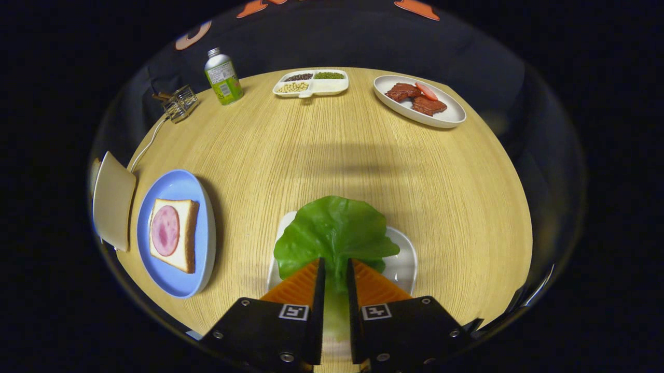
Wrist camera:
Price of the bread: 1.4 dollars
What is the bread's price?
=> 1.4 dollars
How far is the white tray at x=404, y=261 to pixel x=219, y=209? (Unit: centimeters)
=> 22 centimetres
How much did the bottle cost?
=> Can't tell from the photo
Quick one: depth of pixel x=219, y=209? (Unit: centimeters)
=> 18 centimetres
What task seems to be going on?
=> Picking up lettuce, perhaps for a sandwich
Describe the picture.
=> A gripper holds a green lettuce leaf over a wooden table with a blue plate of bread and a pink slice, a divided white tray, a plate of reddish-brown food and a bottle.
